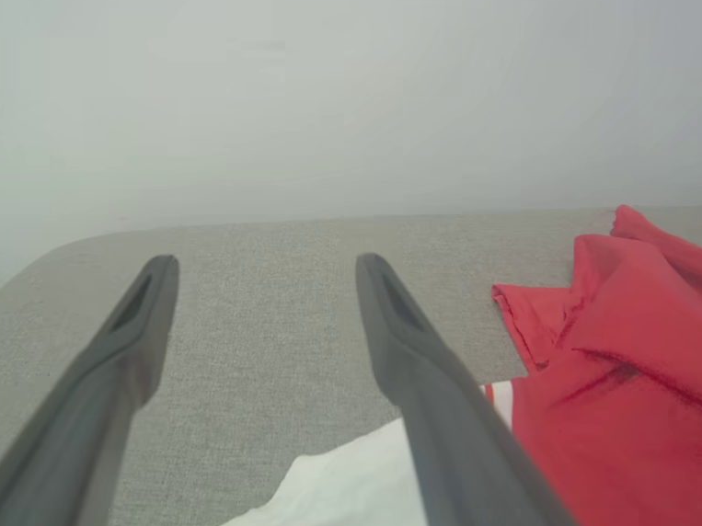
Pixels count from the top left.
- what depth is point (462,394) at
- 72 millimeters.
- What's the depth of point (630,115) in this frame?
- 594 millimeters.
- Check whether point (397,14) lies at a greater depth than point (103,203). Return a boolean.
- False
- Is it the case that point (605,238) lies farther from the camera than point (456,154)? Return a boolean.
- False
